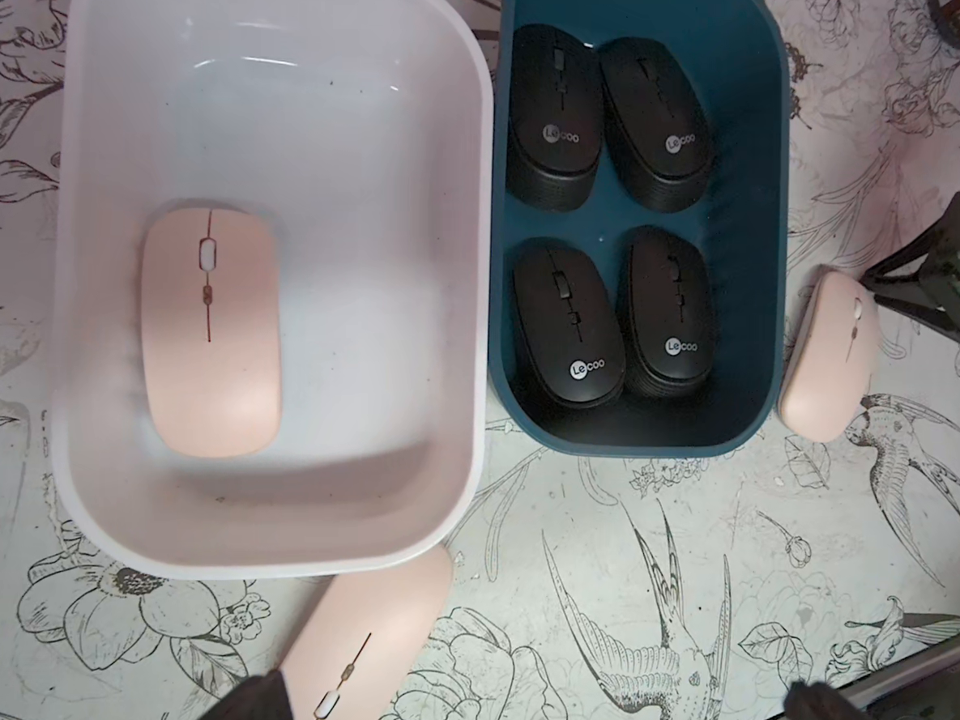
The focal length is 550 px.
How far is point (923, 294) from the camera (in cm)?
33.8
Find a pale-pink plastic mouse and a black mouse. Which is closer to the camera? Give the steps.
Pale-pink plastic mouse: at (357, 646), depth ≈ 27.0 cm
Black mouse: at (654, 123), depth ≈ 32.0 cm
Depths: 27.0 < 32.0
Answer: pale-pink plastic mouse
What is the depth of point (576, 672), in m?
0.33
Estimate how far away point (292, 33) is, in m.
0.27
